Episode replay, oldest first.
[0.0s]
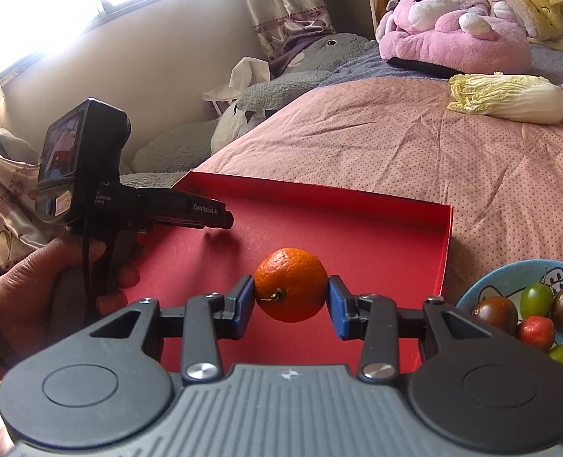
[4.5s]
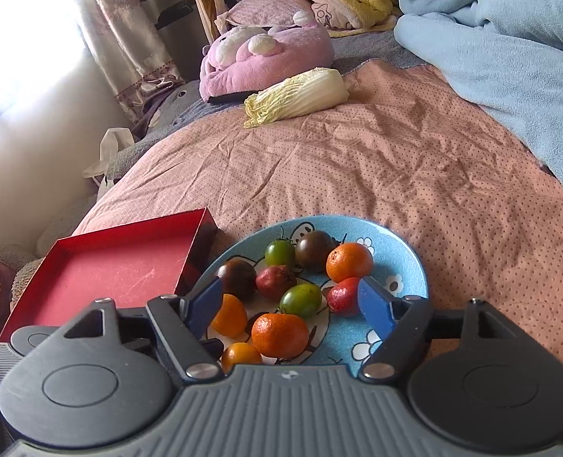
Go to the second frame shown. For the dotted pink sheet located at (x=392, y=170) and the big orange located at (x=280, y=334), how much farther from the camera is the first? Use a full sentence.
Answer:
The depth offset of the dotted pink sheet located at (x=392, y=170) relative to the big orange located at (x=280, y=334) is 12.8 centimetres.
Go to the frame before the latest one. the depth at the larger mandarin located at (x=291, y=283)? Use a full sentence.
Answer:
The larger mandarin located at (x=291, y=283) is at a depth of 13.0 centimetres.
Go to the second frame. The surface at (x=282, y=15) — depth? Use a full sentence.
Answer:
Looking through the camera, the surface at (x=282, y=15) is about 103.0 centimetres away.
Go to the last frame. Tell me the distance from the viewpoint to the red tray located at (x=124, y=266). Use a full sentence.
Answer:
By my estimate, the red tray located at (x=124, y=266) is 36.5 centimetres from the camera.
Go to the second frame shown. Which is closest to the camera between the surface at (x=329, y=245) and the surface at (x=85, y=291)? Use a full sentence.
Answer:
For the surface at (x=329, y=245) versus the surface at (x=85, y=291), closer to the camera is the surface at (x=329, y=245).
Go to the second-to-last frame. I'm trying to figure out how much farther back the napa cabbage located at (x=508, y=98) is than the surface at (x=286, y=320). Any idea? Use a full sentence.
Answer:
With the surface at (x=286, y=320) set to zero depth, the napa cabbage located at (x=508, y=98) sits at 19.1 centimetres.
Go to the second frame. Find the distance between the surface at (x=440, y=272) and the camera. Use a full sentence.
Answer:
The camera sees the surface at (x=440, y=272) at a depth of 21.7 centimetres.
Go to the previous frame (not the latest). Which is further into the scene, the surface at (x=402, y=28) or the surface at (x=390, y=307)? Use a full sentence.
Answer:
Comparing how far the surface at (x=402, y=28) and the surface at (x=390, y=307) are from the camera, the farther is the surface at (x=402, y=28).
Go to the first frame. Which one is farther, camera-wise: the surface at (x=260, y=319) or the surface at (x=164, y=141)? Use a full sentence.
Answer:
When the surface at (x=260, y=319) and the surface at (x=164, y=141) are compared by camera distance, the farther is the surface at (x=164, y=141).
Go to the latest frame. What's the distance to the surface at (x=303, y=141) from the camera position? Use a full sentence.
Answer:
The distance from the camera to the surface at (x=303, y=141) comes out to 43.6 centimetres.
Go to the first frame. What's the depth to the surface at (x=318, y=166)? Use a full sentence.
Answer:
The surface at (x=318, y=166) lies at roughly 39.2 centimetres from the camera.
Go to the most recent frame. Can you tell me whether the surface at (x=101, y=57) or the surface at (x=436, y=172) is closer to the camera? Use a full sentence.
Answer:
Between the surface at (x=101, y=57) and the surface at (x=436, y=172), the lens is nearest to the surface at (x=436, y=172).
